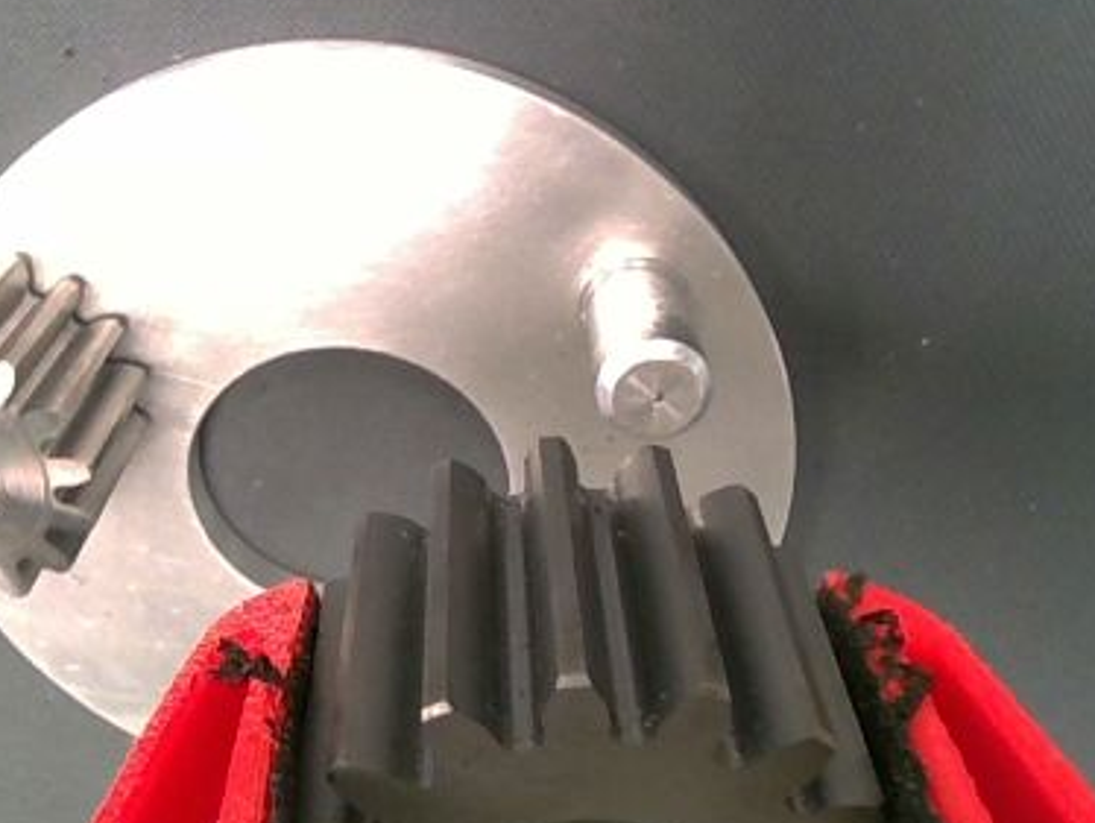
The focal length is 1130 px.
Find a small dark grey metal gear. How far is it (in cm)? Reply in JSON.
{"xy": [587, 783], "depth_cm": 7.4}
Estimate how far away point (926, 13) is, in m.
0.150
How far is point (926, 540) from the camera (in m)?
0.187
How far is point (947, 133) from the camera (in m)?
0.157
